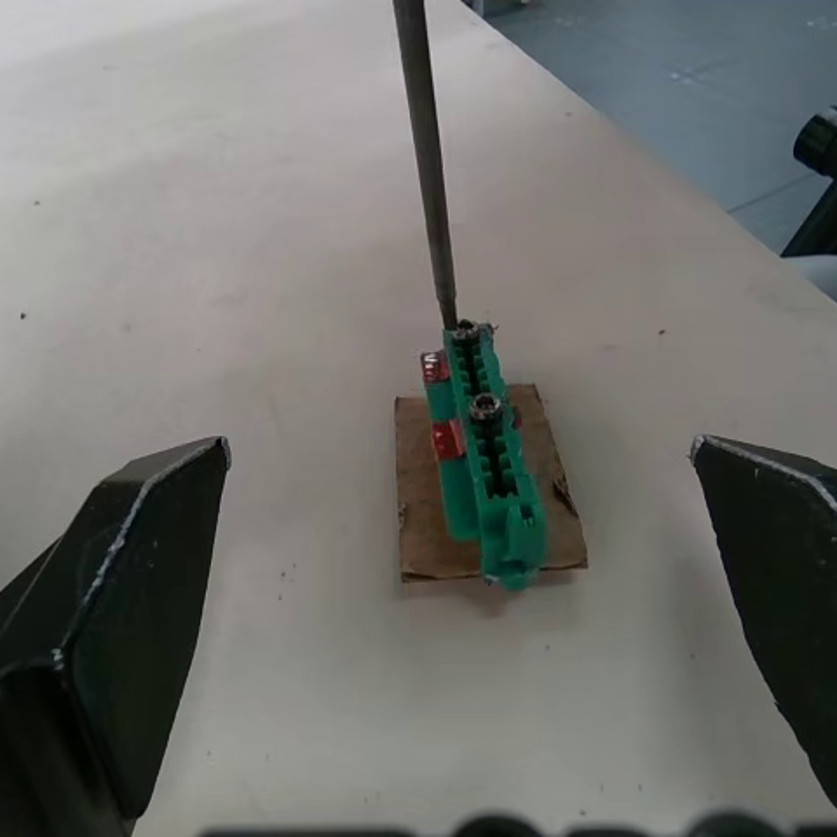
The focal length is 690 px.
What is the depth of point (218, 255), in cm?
16.7
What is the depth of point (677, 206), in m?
0.159
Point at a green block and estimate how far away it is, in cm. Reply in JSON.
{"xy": [492, 504], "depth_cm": 9.3}
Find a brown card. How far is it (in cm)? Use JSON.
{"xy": [431, 557], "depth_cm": 10.7}
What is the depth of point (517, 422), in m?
0.118
